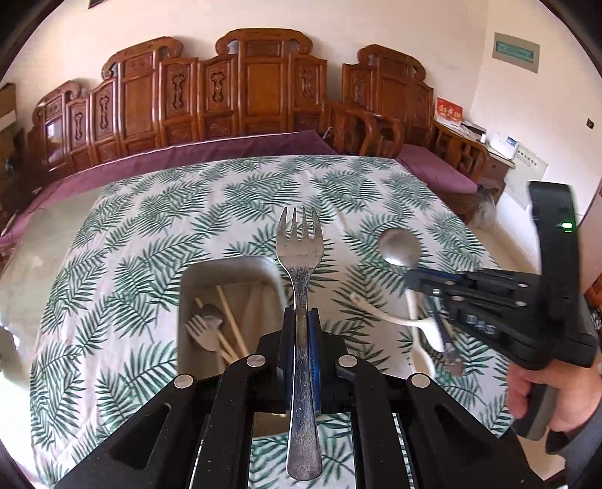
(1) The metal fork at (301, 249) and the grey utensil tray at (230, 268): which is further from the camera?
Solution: grey utensil tray
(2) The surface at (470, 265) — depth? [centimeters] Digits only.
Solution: 39.6
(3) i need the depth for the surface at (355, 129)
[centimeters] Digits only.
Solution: 87.9
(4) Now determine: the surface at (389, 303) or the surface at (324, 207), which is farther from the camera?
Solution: surface at (324, 207)
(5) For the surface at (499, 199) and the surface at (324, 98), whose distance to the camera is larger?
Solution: surface at (499, 199)
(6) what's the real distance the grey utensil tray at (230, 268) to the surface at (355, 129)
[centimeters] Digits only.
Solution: 83.9
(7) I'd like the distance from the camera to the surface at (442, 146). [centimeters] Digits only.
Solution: 126.2
